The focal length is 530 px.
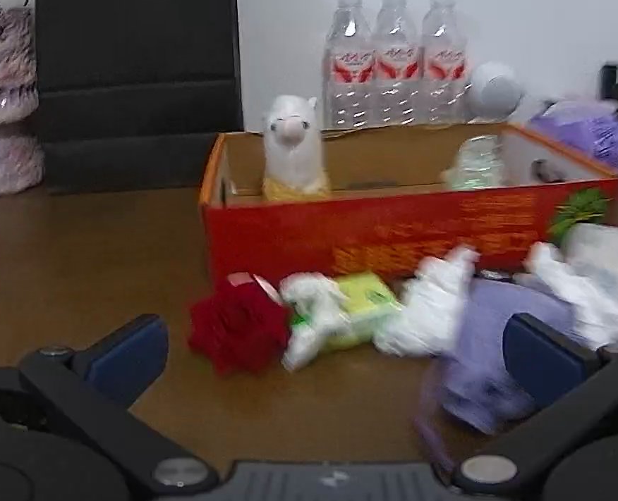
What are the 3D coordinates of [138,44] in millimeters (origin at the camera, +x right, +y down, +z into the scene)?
(-196, -229, 542)

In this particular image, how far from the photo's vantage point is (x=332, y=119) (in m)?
0.674

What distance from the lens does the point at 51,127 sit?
0.570 meters

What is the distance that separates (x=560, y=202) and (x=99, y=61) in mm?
504

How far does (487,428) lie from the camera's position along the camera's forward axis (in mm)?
228

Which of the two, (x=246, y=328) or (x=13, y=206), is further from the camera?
(x=13, y=206)

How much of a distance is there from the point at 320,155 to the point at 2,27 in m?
0.424

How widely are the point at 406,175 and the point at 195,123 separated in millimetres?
246

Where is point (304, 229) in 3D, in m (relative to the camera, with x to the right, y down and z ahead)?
(-0.003, -0.014, 0.346)

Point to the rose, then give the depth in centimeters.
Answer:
(237,329), 28.6 centimeters

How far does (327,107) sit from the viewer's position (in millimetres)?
677

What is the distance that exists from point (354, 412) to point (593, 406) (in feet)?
0.641

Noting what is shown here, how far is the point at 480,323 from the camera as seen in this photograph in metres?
0.258

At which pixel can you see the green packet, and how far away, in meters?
(367,301), 0.316 meters

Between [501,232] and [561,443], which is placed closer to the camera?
[561,443]

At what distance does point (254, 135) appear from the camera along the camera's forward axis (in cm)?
53.6

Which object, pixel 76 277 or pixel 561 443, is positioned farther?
pixel 76 277

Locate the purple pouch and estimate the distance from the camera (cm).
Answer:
(480,350), 24.1 cm

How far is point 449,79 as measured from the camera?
0.640 metres

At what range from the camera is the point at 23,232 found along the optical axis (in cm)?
48.7
